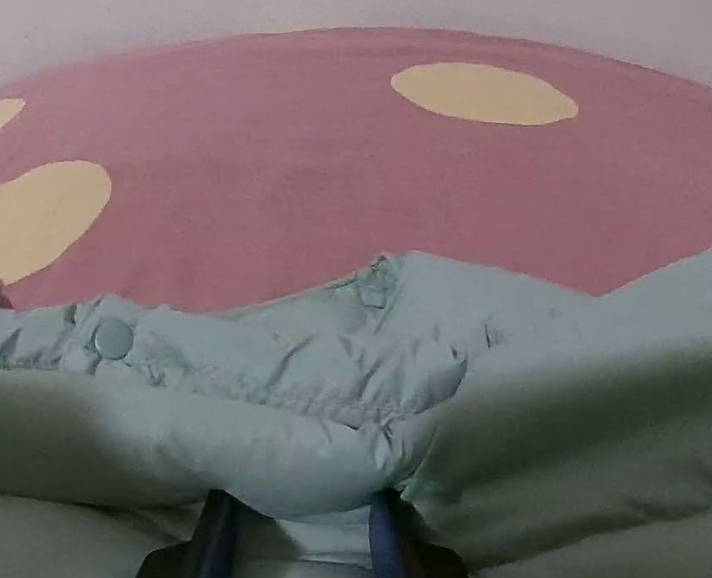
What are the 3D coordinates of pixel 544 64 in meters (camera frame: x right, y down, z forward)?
(0.139, -0.170, 0.342)

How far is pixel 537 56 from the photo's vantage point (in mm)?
358

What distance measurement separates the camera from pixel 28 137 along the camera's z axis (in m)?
0.292

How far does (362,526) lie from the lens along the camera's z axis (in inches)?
3.95

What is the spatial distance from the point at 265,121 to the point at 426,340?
0.179m

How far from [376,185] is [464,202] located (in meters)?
0.035

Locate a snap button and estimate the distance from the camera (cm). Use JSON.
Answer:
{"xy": [113, 337], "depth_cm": 12.7}

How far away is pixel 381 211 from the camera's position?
0.631ft

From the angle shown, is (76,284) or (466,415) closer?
(466,415)

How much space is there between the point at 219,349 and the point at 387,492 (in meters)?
0.052

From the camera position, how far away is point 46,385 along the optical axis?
10.3 cm

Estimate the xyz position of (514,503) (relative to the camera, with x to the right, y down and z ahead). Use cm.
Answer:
(3.4, 4.2, 9.7)

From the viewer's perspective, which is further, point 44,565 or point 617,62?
point 617,62

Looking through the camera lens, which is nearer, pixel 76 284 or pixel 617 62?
pixel 76 284

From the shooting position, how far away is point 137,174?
22.7 centimetres

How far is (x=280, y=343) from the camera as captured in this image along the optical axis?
12.1 cm

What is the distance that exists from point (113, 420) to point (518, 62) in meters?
0.353

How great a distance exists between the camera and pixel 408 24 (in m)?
0.420
